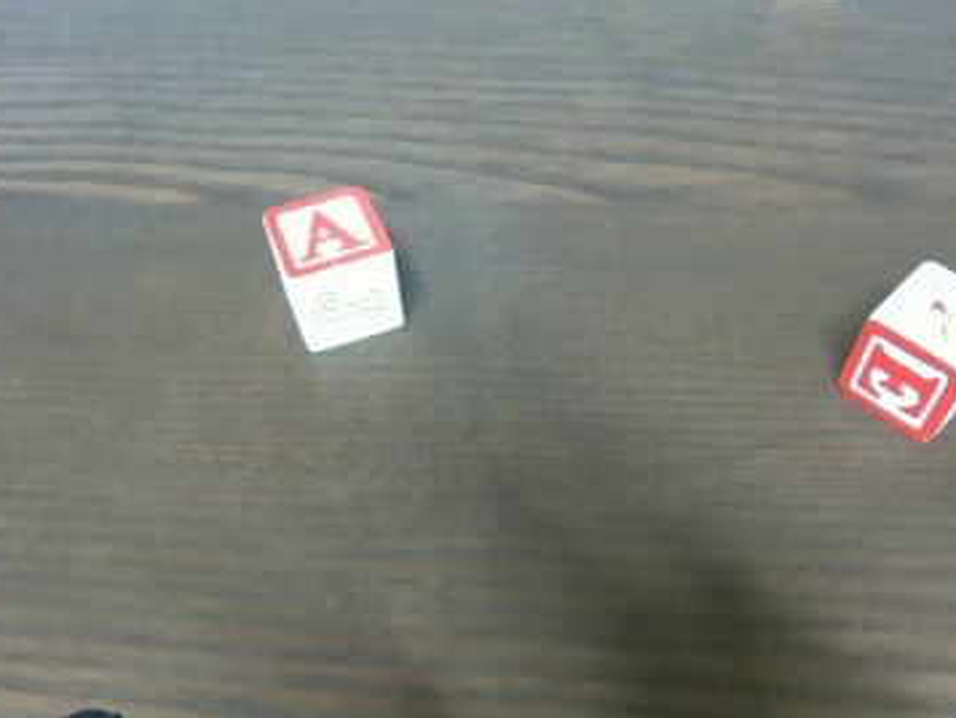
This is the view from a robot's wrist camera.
<question>What's the depth of the red-faced cube at pixel (333, 247) in this frame?</question>
<answer>around 9.3 in</answer>
<question>Looking at the red-faced cube at pixel (333, 247), how wide is it?</question>
<answer>around 1.2 in</answer>
